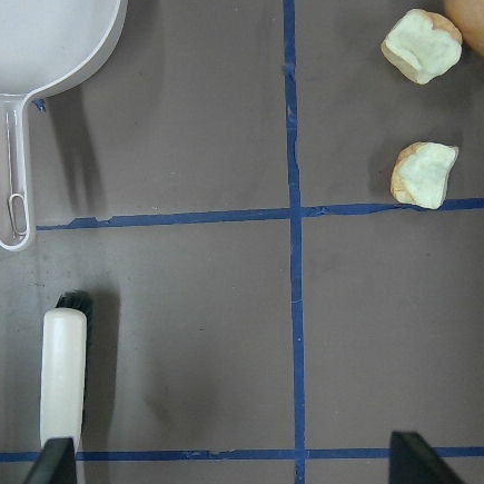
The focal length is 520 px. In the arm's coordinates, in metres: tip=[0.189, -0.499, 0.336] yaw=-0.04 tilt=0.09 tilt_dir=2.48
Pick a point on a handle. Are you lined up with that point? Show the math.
Handle: at (13, 209)
Spot straight below the gripper: (230, 299)
Error right in the image ~ -0.178 m
Error up in the image ~ 0.087 m
Image right, in the arm's axes = (cos(yaw), sin(yaw)) = (cos(-0.04), sin(-0.04)) = (0.999, -0.040)
Image up, in the arm's axes = (-sin(yaw), cos(yaw)) = (0.040, 0.999)
Move = error right * image right + error up * image up = -0.178 * (0.999, -0.040) + 0.087 * (0.040, 0.999) = (-0.174, 0.094) m
Target = tip + move = (0.189, -0.499) + (-0.174, 0.094) = (0.015, -0.405) m
Distance to move = sqrt((-0.174)**2 + 0.094**2) = 0.198 m
Lined up (within 0.02 m)? 0.198 >= 0.02, so no
